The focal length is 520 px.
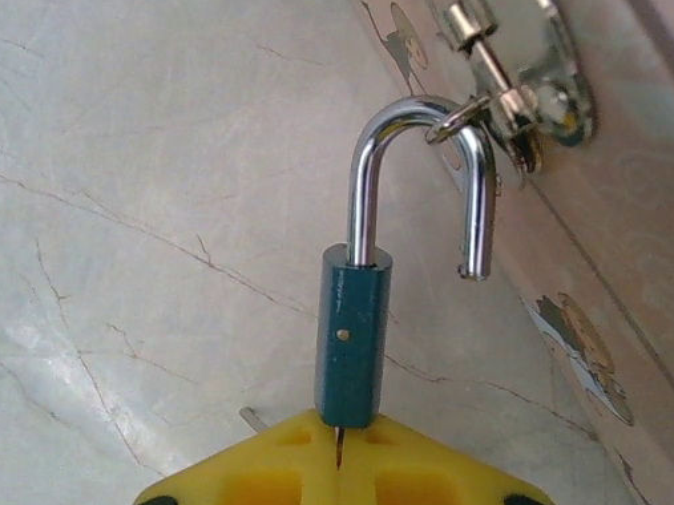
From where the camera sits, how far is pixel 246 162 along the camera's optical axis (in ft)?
0.412

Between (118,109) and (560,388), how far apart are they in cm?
12.4

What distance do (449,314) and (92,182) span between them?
93 mm

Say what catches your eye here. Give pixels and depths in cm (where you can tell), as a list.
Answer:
- padlock (354,342): 7.7 cm
- key (339,444): 7.9 cm
- metal hasp (516,49): 5.3 cm
- pink tin (656,162)

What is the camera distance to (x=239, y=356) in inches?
4.89

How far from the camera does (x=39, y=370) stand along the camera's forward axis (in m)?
0.128

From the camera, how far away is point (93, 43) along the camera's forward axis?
13.0 centimetres

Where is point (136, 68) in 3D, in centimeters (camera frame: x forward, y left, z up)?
(12.9, 5.0, 4.6)

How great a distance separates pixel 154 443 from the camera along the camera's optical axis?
0.125m

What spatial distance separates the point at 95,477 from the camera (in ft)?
0.414

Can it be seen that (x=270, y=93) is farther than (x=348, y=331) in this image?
Yes

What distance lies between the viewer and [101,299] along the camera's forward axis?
12.7 centimetres

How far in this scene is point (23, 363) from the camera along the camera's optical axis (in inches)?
5.06

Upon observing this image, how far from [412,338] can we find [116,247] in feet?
0.246

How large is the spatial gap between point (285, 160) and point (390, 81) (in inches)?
1.23

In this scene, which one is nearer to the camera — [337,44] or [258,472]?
[258,472]

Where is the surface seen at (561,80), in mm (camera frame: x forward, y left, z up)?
(49, -21, 16)
